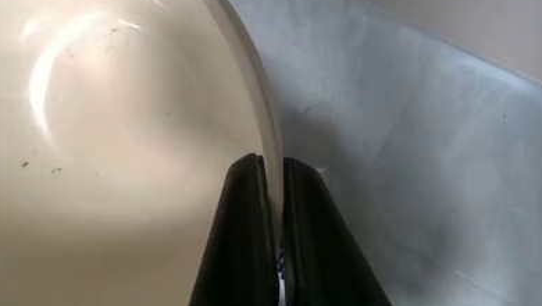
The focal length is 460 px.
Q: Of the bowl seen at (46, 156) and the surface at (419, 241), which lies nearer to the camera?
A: The bowl seen at (46, 156) is nearer the lens.
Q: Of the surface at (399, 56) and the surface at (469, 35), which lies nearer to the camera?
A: The surface at (469, 35) is nearer the lens.
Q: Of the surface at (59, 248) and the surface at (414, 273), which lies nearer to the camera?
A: The surface at (59, 248) is nearer the lens.
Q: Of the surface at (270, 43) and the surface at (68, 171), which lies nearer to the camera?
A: The surface at (68, 171) is nearer the lens.
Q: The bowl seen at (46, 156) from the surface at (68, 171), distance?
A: ~11 mm
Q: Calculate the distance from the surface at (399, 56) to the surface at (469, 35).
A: Around 122 mm, point to point.
